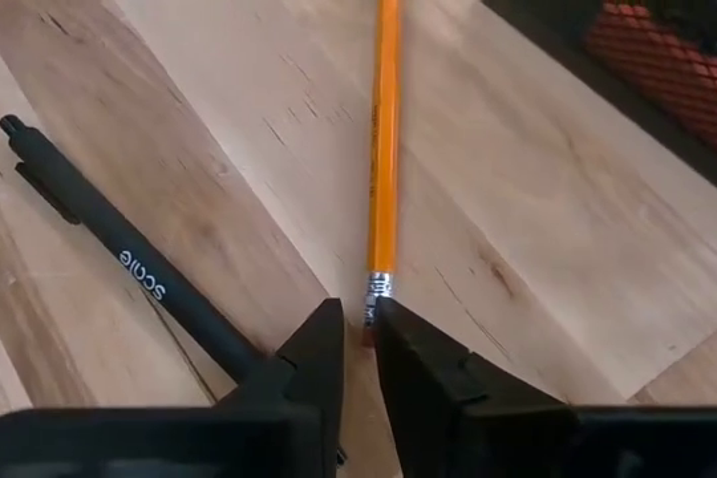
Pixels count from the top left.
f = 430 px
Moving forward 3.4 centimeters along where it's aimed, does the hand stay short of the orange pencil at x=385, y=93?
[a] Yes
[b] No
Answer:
b
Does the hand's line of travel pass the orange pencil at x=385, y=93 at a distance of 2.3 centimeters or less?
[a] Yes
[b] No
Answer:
b
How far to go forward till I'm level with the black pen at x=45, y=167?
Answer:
0.018 meters
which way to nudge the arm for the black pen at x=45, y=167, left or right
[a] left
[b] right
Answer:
a
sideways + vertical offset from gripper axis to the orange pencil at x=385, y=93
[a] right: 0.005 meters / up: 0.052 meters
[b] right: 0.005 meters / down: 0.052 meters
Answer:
a
